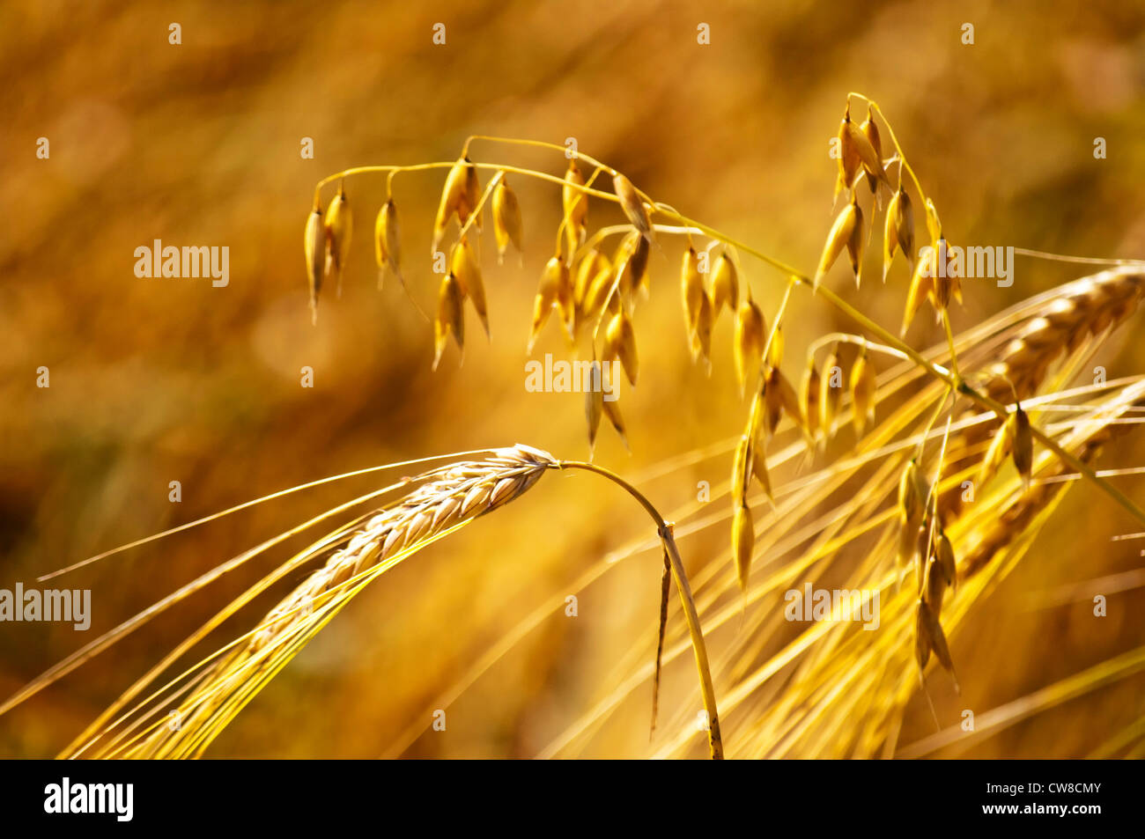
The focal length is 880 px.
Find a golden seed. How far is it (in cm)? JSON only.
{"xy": [315, 258], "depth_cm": 17.3}
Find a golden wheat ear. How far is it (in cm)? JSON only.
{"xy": [331, 595], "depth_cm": 15.4}
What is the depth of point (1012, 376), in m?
0.211
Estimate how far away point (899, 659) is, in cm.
20.5
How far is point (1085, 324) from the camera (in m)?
0.211
